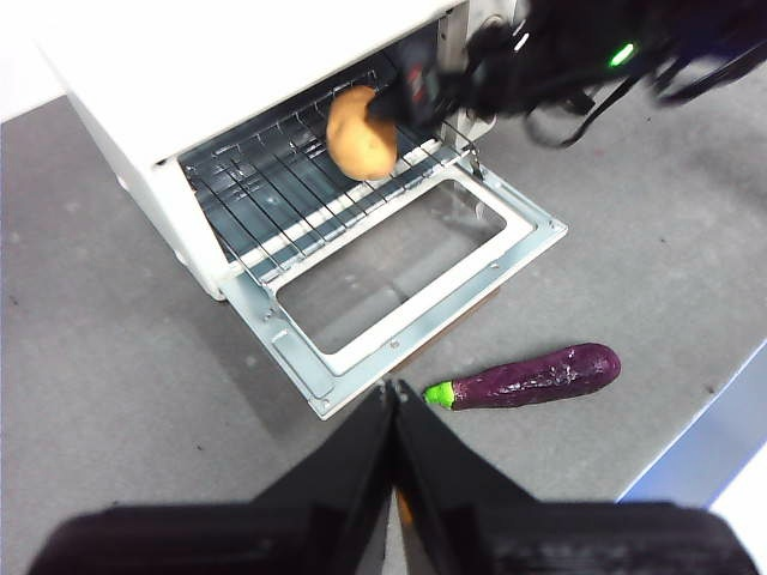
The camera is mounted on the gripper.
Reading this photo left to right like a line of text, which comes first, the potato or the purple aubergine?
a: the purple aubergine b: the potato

b: the potato

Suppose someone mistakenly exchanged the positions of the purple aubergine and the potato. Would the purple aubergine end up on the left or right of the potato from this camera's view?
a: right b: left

b: left

